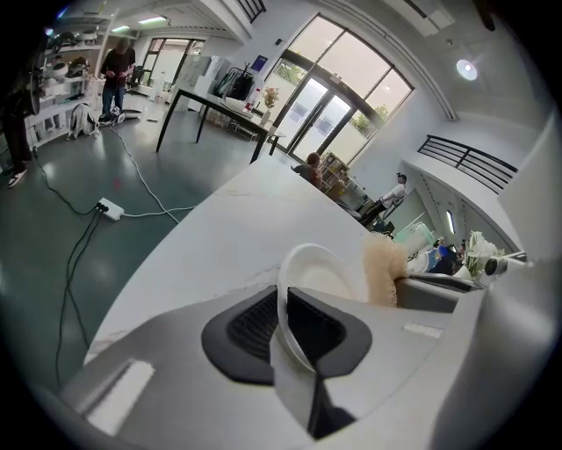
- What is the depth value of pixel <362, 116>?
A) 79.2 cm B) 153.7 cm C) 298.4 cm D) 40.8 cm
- C) 298.4 cm
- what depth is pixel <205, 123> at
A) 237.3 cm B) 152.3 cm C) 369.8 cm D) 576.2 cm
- A) 237.3 cm
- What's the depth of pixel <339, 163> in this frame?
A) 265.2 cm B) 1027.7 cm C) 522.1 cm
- A) 265.2 cm
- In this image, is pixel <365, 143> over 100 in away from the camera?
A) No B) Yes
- B) Yes
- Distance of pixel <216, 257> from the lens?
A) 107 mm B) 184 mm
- A) 107 mm
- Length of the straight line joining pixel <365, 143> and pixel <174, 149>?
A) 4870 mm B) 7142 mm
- A) 4870 mm
